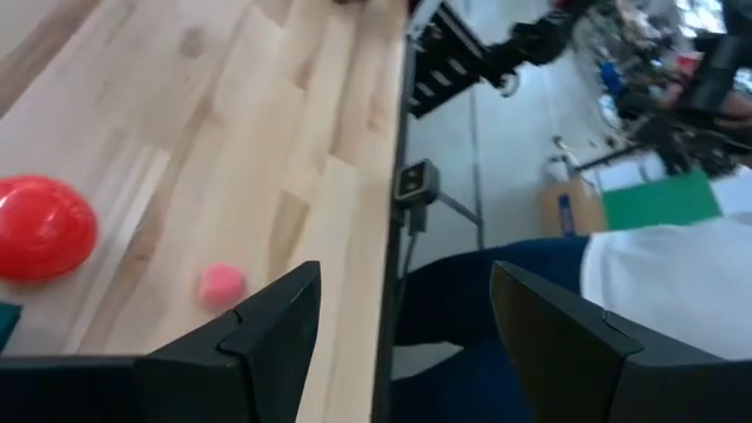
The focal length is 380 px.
Prompt: Estimate the distance between the fingertips and the red cherry at (48, 219).
Options: 21.2 cm | 37.0 cm
Response: 21.2 cm

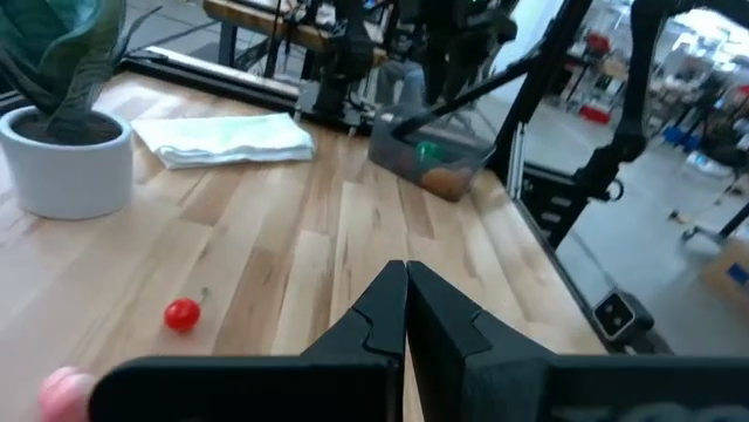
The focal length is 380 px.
Prompt: Estimate the distance between the fingertips and the red cherry at (183, 310).
Options: 16.2 cm | 24.3 cm
Response: 24.3 cm

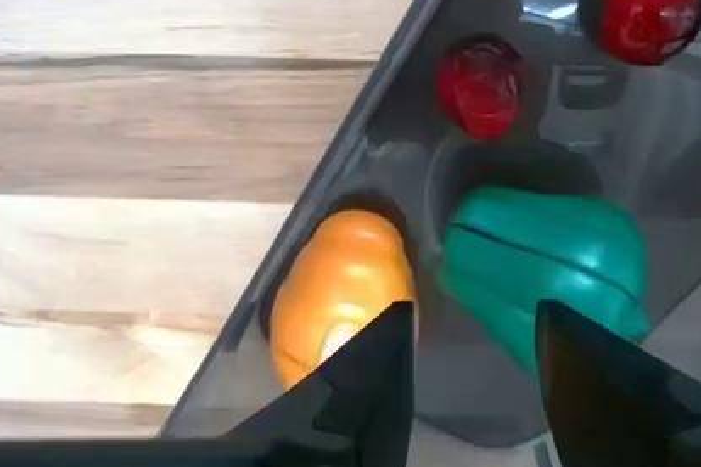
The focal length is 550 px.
Prompt: Estimate the distance between the fingertips and the dark red fruit at (654, 0).
Options: 8.2 cm | 4.6 cm
Response: 8.2 cm

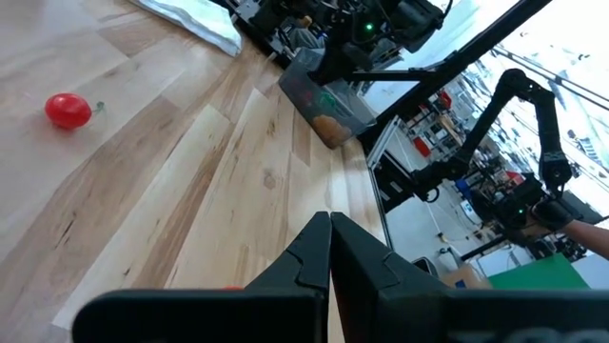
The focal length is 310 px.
Prompt: Estimate the distance between the fingertips and the red cherry at (67, 108).
Options: 21.2 cm | 7.7 cm | 12.7 cm | 4.6 cm
Response: 21.2 cm

